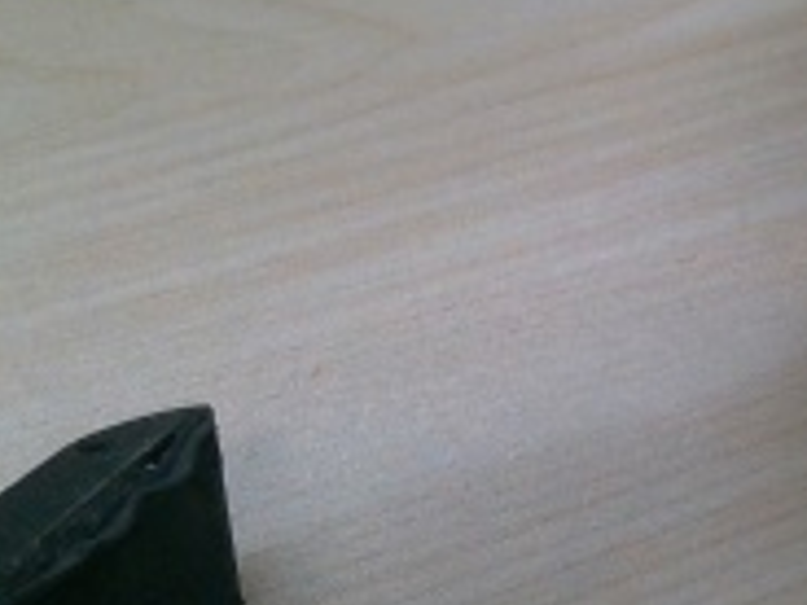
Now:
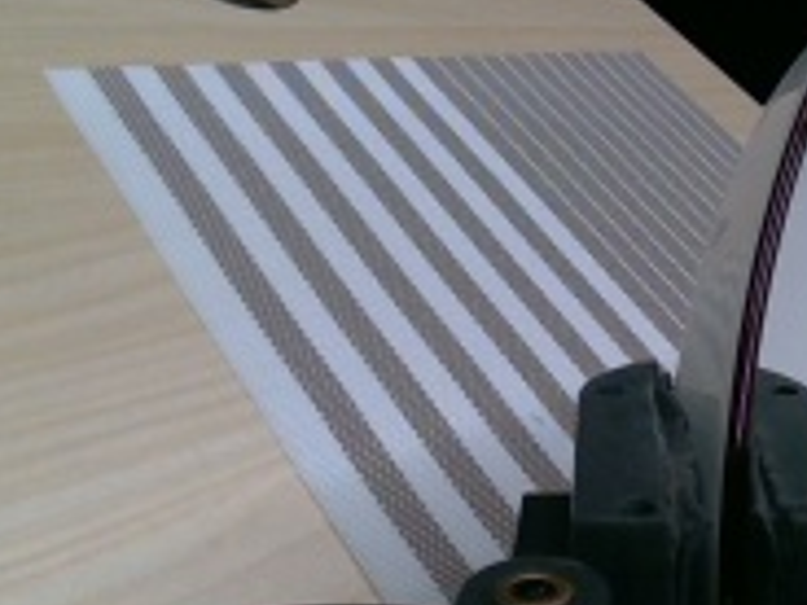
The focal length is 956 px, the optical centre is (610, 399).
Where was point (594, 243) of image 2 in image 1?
out of view
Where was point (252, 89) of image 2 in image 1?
out of view
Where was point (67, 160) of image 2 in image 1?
out of view
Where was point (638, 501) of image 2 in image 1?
on the gripper
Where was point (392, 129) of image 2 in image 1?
out of view
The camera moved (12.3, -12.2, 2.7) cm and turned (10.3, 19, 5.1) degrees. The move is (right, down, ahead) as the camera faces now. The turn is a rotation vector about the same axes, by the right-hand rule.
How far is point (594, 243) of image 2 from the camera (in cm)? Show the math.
Match in image 1: out of view, so can't triangulate
Depth by eye ≈ 37.8 cm
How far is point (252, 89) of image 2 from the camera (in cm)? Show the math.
Match in image 1: out of view, so can't triangulate
Depth by eye ≈ 35.9 cm
